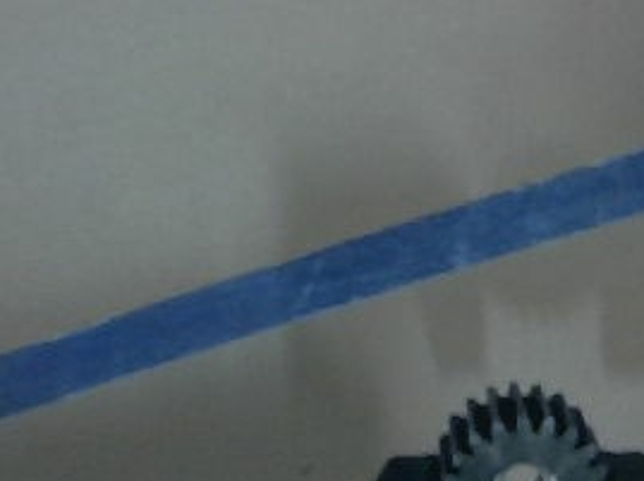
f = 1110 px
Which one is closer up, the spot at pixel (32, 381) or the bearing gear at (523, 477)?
the bearing gear at (523, 477)
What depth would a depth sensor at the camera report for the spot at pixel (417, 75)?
0.172 metres
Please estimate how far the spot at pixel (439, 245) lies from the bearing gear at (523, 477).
0.045 metres
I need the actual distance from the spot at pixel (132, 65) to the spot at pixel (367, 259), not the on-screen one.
0.048 metres
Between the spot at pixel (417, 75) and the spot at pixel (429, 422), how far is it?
0.058 metres
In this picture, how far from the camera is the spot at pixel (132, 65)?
0.174 metres
